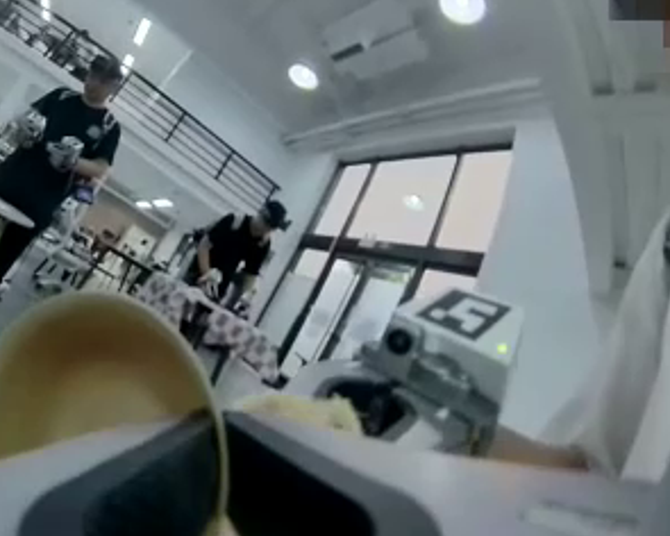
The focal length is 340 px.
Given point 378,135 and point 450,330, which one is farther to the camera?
point 378,135

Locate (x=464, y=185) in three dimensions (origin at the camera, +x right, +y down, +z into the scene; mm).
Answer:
(1903, -1153, 5105)

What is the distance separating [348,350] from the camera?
4.999 metres

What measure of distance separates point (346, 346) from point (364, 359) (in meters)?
4.936

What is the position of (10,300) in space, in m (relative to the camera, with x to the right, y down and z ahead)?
(-2.212, 0.287, 1.675)

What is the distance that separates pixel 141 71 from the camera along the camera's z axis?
205.08 inches

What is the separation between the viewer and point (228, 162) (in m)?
6.168

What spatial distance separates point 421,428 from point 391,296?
4.957m

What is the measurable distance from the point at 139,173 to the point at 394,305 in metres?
4.695

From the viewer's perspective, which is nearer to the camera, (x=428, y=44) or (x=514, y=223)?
(x=514, y=223)

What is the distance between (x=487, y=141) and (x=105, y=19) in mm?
6897

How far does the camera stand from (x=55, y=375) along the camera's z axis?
10.3 cm

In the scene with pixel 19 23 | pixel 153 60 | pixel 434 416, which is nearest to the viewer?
pixel 434 416

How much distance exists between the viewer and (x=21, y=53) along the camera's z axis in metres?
3.194

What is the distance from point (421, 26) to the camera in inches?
183.14

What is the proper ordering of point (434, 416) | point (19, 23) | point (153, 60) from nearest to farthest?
point (434, 416) < point (19, 23) < point (153, 60)

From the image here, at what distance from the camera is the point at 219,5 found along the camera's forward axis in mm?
4826

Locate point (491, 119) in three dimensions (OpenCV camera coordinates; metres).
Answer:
(2.328, -2.023, 4.816)

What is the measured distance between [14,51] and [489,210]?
24.373ft

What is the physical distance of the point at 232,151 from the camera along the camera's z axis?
6178mm

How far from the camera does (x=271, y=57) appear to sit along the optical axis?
225.11 inches

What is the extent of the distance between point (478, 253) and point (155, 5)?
259.03 inches

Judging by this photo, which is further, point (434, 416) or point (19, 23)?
point (19, 23)
